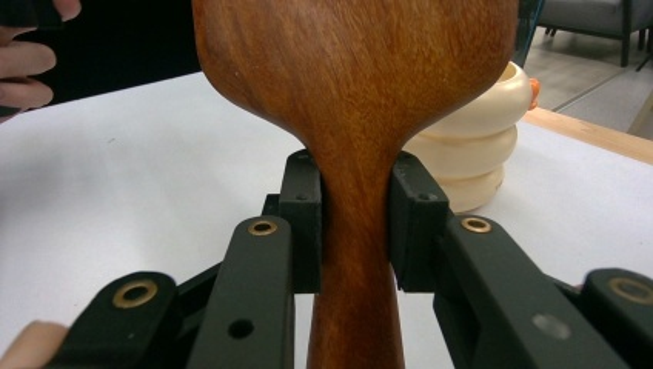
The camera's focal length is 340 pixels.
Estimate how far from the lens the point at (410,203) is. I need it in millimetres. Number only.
75
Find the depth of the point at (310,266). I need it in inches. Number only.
3.2
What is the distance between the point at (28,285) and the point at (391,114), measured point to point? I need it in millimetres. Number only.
258
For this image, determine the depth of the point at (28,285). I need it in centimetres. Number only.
21.4
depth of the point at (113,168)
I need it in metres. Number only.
0.319
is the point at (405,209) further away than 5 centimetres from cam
yes
